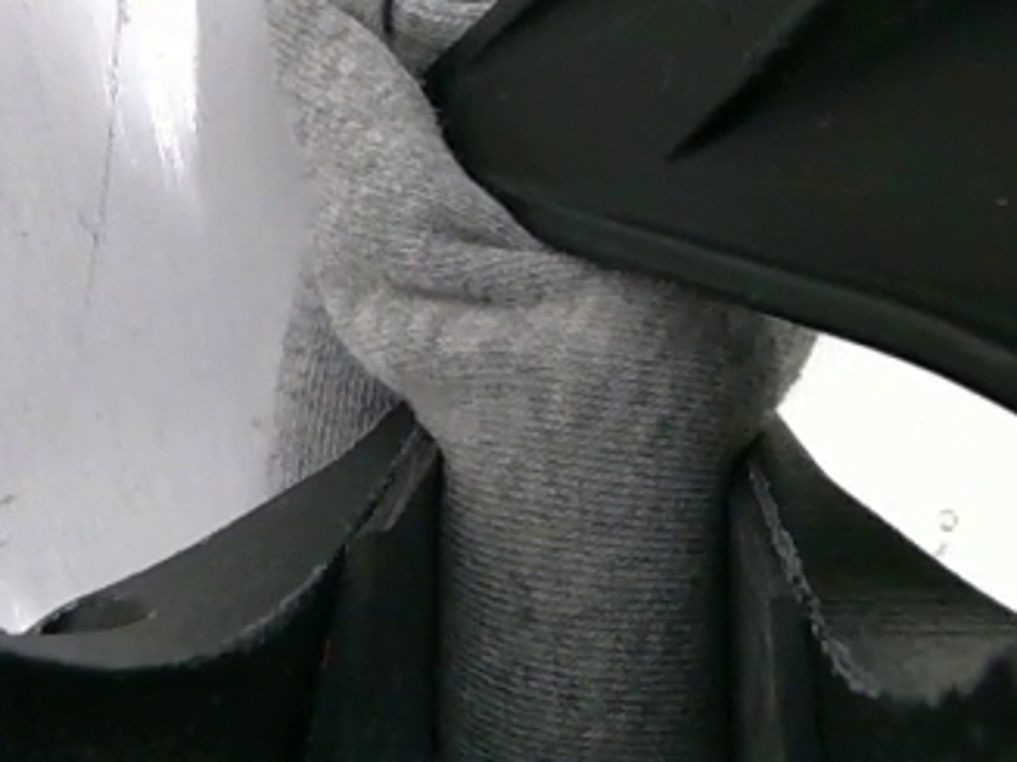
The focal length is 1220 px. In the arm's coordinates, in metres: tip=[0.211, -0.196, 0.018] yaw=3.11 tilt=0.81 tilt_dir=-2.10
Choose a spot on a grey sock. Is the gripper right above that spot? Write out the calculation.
Grey sock: pixel (595, 399)
Spot straight below the gripper: (555, 367)
Offset right in the picture ≈ -0.016 m, ignoring height (the point only appears right of the landing spot because of the viewpoint)
Offset up in the picture ≈ 0.012 m, ignoring height (the point only appears below the landing spot because of the viewpoint)
Picture right, in the arm's axes = (cos(yaw), sin(yaw)) = (cos(3.11), sin(3.11)) = (-1.000, 0.032)
Picture up, in the arm's axes = (-sin(yaw), cos(yaw)) = (-0.032, -1.000)
Move = offset right × picture right + offset up × picture up = -0.016 × (-1.000, 0.032) + 0.012 × (-0.032, -1.000) = (0.016, -0.013) m
Goal = tip + move = (0.211, -0.196) + (0.016, -0.013) = (0.227, -0.209) m
Distance to move = √(0.016² + (-0.013)²) = 0.021 m
Lined up (within 0.02 m)? 0.021 ≥ 0.02, so no
